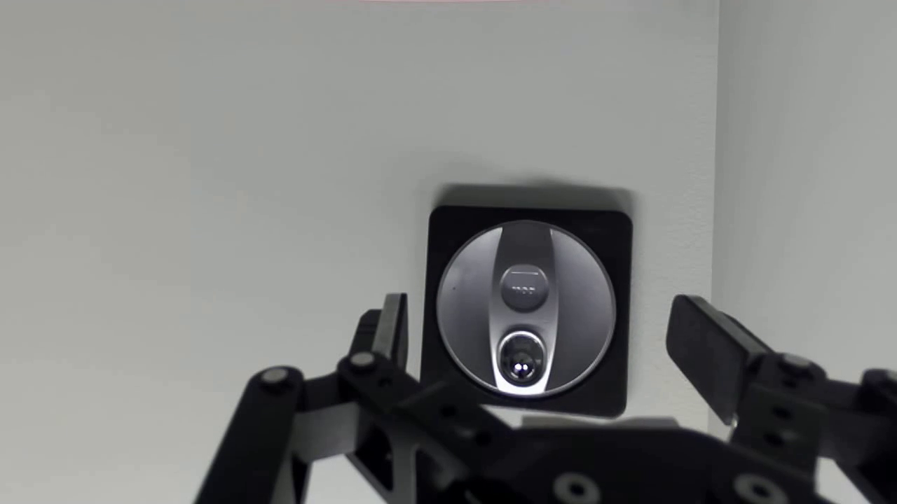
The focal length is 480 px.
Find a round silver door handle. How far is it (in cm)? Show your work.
Pixel: (526, 307)
Endpoints: (436, 309), (615, 309)
Size in pixels = 615 - 436 = 179 px
Physical size ≈ 7.9 cm
Depth = focal length · physical size / size in pixels = 480 · 7.9 / 179 = 21.2 cm
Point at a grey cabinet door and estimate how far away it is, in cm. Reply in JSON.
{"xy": [246, 174], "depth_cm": 24.6}
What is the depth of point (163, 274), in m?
0.254
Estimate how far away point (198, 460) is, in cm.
25.8
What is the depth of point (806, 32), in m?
0.228
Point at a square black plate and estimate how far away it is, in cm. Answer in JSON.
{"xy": [612, 227], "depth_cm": 21.4}
